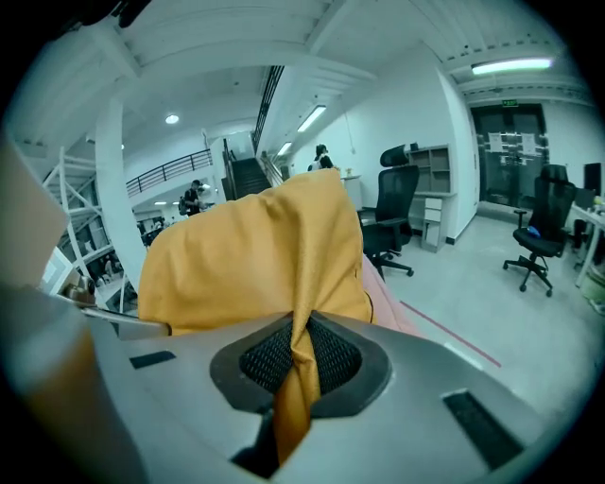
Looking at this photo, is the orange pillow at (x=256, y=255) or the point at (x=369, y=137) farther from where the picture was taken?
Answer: The point at (x=369, y=137)
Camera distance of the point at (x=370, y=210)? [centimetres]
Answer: Roughly 255.5 cm
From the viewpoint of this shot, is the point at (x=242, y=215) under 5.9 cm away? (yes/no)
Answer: No
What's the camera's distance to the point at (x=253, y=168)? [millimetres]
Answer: Roughly 4957 mm
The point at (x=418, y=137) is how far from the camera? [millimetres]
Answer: Roughly 1359 mm
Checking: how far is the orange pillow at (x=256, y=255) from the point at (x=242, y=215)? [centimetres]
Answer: Roughly 4.9 cm
